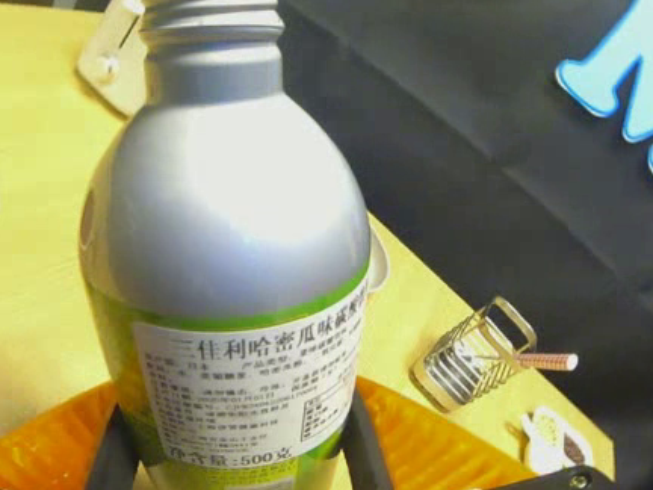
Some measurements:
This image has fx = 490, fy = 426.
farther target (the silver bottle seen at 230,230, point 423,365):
point 423,365
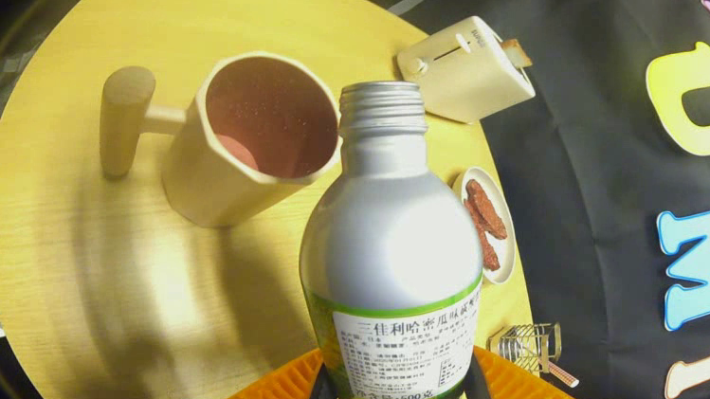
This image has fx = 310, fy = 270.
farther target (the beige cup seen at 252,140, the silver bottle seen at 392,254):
beige cup
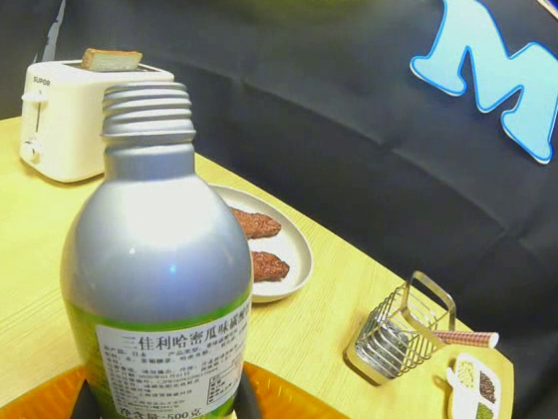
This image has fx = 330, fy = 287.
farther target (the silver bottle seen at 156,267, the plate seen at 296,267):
plate
